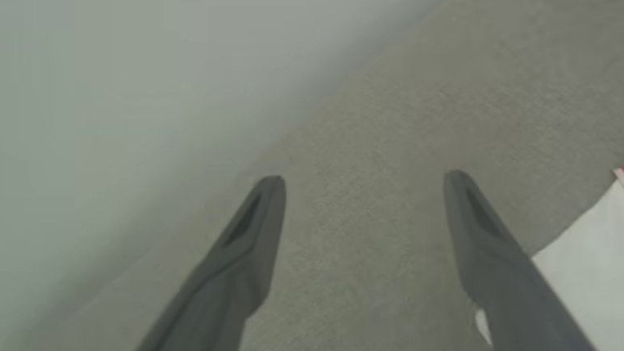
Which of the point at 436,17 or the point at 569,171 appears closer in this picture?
the point at 569,171

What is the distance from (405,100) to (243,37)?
19.4 centimetres

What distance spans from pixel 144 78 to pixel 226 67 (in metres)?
0.078

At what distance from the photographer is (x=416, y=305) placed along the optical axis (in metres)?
0.242

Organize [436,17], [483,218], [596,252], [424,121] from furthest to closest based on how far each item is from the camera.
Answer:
1. [436,17]
2. [424,121]
3. [596,252]
4. [483,218]

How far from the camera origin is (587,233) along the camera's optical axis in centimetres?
21.3

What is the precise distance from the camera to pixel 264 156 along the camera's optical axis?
366 mm

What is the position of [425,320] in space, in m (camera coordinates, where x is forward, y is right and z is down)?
(0.236, 0.068, 0.087)

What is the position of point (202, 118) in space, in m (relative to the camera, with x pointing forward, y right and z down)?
(0.464, -0.118, -0.063)

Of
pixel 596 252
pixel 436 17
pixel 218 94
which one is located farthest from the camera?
pixel 218 94

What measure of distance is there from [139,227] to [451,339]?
413 millimetres

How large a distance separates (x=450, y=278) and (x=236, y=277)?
190 mm

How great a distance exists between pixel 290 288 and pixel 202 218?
0.118 metres

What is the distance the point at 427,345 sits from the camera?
0.755 ft

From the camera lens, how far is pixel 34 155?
1.335 feet

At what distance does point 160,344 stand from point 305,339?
0.212 metres

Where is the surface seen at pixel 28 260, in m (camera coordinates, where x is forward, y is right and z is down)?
(0.481, -0.299, 0.090)

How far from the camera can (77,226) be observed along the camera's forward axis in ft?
1.581

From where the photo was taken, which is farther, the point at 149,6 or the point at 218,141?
the point at 218,141

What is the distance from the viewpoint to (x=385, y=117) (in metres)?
0.323

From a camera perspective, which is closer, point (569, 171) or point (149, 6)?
point (569, 171)

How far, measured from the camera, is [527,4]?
310mm

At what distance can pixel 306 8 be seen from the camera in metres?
0.432
